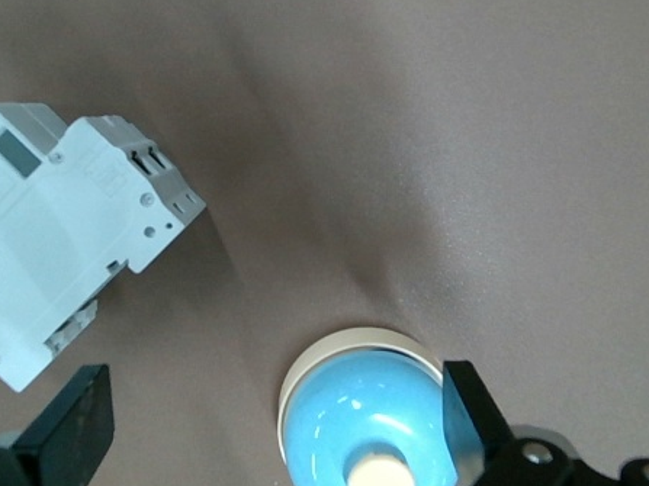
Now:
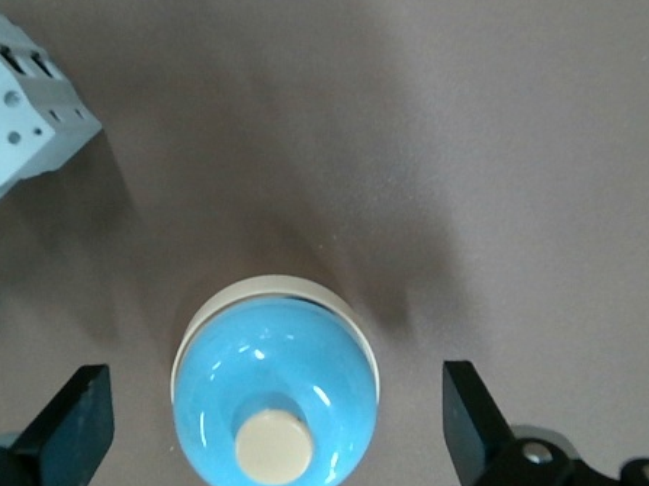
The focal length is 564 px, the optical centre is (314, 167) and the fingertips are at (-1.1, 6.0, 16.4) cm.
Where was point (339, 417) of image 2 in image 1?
[431, 454]
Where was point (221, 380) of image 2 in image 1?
[328, 430]
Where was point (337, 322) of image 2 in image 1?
[419, 368]
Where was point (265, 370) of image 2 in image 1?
[364, 418]
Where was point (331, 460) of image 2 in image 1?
out of view
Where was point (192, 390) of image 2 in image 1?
[302, 441]
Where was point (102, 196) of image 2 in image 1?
[206, 262]
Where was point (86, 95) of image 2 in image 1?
[186, 173]
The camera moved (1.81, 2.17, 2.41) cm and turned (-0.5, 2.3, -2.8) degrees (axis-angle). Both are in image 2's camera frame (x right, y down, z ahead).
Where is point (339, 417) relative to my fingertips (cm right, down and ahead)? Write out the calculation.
Match in image 1: (431, 454)
Lens distortion: small
Without the rotation = (431, 454) rotated by (0.5, -2.3, 2.8) degrees = (393, 451)
Disparity in x = 393 - 339 = 54 px
Pixels from centre = 393 - 314 = 79 px
Depth = (focal length · move right - pixels from centre · move ahead) / disparity = (564 · 1.81 - 79 · 2.41) / 54 = (1020.84 - 190.39) / 54 = 830.45 / 54 = 15.4 cm
Right of the camera = (x - centre x) · depth / focal length = (339 - 314) · 15.4 / 564 = 0.7 cm
Down from the camera = (y - centre y) · depth / focal length = (417 - 167) · 15.4 / 564 = 6.8 cm
From the fingertips = (right, down, depth) - fingertips = (0.7, 6.8, 15.4) - (-1.1, 6.0, 16.4) = (1.8, 0.8, -1.0) cm
If I closed now, would that point be between the fingertips? yes
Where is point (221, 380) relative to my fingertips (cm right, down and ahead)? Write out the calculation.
Match in image 1: (328, 430)
Lens distortion: small
Without the rotation = (328, 430) rotated by (0.5, -2.3, 2.8) degrees = (293, 424)
Disparity in x = 293 - 221 = 72 px
Pixels from centre = 293 - 314 = -21 px
Depth = (focal length · move right - pixels from centre · move ahead) / disparity = (564 · 1.81 - (-21) · 2.41) / 72 = (1020.84 - (-50.61)) / 72 = 1071.45 / 72 = 14.9 cm
Right of the camera = (x - centre x) · depth / focal length = (221 - 314) · 14.9 / 564 = -2.5 cm
Down from the camera = (y - centre y) · depth / focal length = (380 - 167) · 14.9 / 564 = 5.6 cm
From the fingertips = (right, down, depth) - fingertips = (-2.5, 5.6, 14.9) - (-1.1, 6.0, 16.4) = (-1.4, -0.4, -1.5) cm
If I closed now, would that point be between the fingertips? yes
